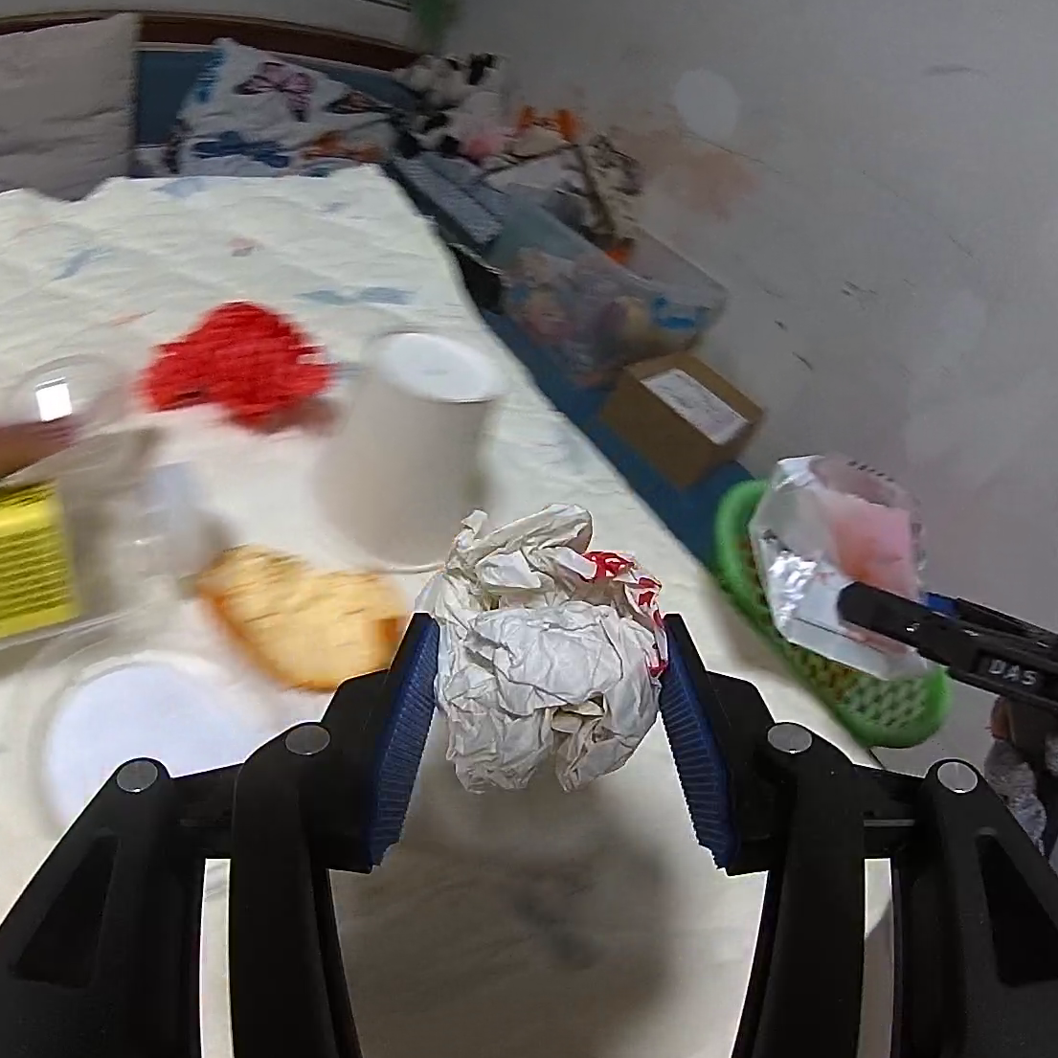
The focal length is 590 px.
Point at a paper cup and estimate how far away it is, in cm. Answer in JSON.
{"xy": [397, 475], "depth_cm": 21.2}
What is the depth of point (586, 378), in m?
1.067
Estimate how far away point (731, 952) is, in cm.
16.2
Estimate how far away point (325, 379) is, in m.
0.261
